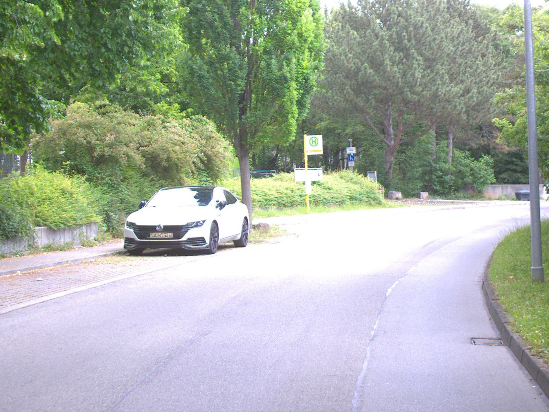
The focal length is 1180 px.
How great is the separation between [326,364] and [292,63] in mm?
20989

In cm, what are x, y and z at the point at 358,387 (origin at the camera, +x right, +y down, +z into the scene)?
(64, 136, 888)

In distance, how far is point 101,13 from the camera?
2282 cm

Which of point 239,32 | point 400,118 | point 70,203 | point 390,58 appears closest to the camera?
point 70,203

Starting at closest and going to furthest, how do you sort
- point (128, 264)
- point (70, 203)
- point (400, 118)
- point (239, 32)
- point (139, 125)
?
1. point (128, 264)
2. point (70, 203)
3. point (239, 32)
4. point (139, 125)
5. point (400, 118)

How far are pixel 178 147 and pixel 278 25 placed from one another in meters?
5.42

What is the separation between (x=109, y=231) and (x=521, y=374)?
1872cm

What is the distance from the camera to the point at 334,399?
8.44 meters

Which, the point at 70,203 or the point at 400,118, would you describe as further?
the point at 400,118

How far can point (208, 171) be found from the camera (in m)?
37.8

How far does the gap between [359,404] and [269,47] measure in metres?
22.2

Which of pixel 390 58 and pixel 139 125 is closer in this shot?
pixel 139 125

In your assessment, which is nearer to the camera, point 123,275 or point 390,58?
point 123,275

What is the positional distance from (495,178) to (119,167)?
165 feet

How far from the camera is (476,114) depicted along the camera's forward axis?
7114 cm

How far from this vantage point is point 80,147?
1218 inches

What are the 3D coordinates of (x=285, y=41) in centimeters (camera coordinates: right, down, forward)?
(28, -421, 3019)

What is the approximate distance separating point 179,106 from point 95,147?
12.6 m

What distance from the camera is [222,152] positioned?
123 ft

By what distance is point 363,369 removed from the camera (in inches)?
385

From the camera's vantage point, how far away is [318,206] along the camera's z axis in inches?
1992

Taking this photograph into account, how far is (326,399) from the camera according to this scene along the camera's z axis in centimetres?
836

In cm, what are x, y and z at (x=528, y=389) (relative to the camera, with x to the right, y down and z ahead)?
(191, 137, 884)
